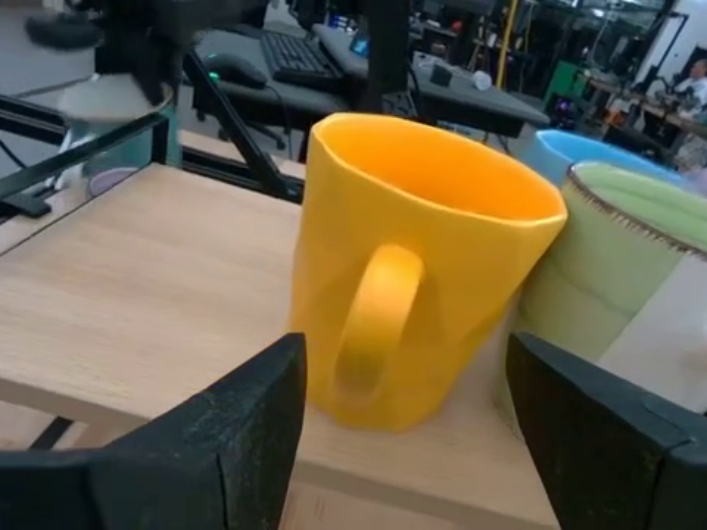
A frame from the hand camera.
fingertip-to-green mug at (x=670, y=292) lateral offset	Right 3.0in.
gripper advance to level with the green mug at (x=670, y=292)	1.2in.
